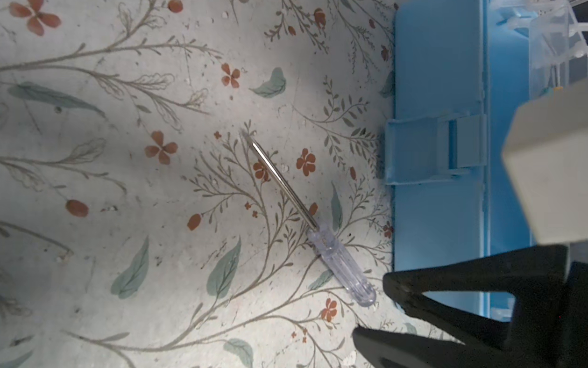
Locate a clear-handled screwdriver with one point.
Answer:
[335,262]

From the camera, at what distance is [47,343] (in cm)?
11.1

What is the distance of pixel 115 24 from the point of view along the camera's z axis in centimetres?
13.6

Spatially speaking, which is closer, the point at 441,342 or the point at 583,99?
the point at 583,99

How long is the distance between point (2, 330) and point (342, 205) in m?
0.189

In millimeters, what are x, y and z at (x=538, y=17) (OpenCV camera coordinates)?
(206, -131, 288)

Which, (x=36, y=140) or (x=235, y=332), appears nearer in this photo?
(x=36, y=140)

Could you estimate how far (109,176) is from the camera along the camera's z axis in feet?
0.427

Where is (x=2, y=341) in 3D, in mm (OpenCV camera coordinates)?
(-104, 52, 103)

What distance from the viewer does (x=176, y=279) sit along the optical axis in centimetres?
14.6

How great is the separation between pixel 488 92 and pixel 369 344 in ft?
0.569

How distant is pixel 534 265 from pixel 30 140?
0.202 meters

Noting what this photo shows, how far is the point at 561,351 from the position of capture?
4.04 inches

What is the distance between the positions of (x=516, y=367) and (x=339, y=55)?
0.654 ft

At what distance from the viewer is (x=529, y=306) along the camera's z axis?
127 mm

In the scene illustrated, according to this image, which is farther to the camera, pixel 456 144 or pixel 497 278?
pixel 456 144

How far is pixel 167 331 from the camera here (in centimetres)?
14.1

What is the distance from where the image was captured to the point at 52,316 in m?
0.113
